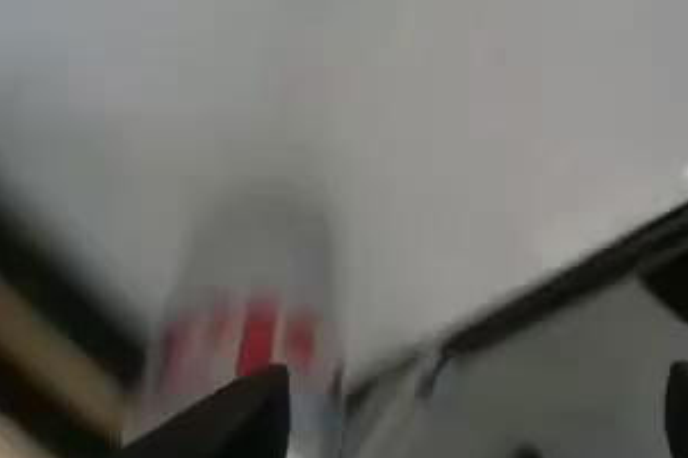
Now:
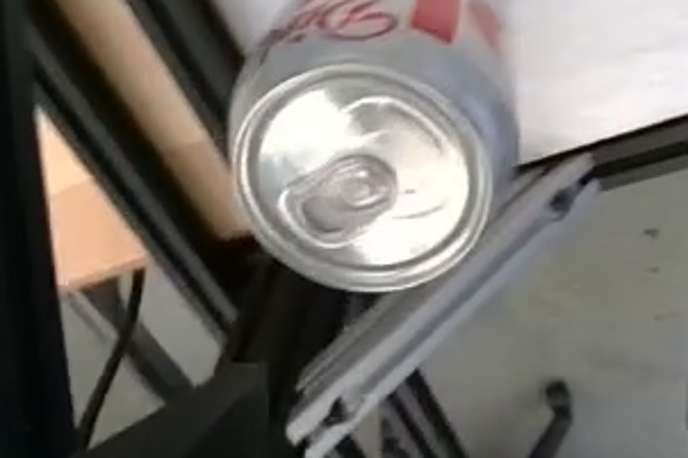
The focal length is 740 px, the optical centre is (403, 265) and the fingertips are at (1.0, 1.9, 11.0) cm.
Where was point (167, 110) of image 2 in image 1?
[66, 381]
